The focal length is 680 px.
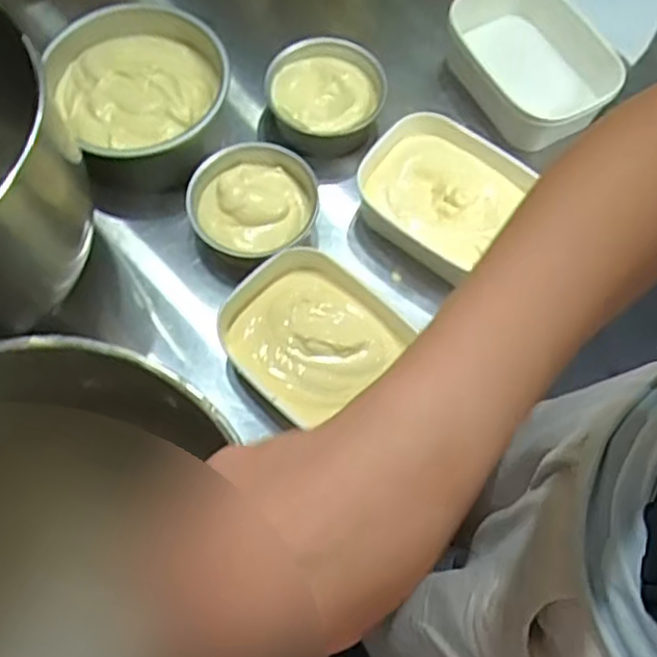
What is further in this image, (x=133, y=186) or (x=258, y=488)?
(x=133, y=186)

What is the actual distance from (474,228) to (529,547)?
0.871 ft

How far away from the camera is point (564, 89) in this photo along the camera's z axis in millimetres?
782

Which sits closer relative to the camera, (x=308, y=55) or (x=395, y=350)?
(x=395, y=350)

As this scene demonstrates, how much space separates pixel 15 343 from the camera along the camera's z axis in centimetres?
34.2

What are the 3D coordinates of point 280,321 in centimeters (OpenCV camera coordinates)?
(-3.8, -0.5, 54.1)

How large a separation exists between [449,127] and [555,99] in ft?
0.825

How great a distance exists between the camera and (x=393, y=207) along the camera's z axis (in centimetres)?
58.7

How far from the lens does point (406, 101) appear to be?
0.692m

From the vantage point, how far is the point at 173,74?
61.7 centimetres

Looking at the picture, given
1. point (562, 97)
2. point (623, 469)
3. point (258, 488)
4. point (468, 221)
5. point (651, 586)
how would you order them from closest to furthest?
point (258, 488) < point (651, 586) < point (623, 469) < point (468, 221) < point (562, 97)

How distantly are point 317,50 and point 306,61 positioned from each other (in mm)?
17

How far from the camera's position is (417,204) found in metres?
0.597

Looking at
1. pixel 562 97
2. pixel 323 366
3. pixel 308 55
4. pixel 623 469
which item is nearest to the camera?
pixel 623 469

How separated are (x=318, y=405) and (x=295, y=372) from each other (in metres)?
0.032

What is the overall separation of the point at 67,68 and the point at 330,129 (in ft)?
0.817

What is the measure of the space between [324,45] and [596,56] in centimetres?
28.1

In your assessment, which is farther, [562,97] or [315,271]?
[562,97]

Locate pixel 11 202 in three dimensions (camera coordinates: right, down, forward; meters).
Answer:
(-0.208, -0.083, 0.449)

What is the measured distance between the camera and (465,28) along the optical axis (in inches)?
27.42

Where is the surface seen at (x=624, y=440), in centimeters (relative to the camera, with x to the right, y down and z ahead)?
(18.3, 6.9, 42.2)

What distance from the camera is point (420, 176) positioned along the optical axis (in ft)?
2.009

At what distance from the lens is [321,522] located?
21.0cm
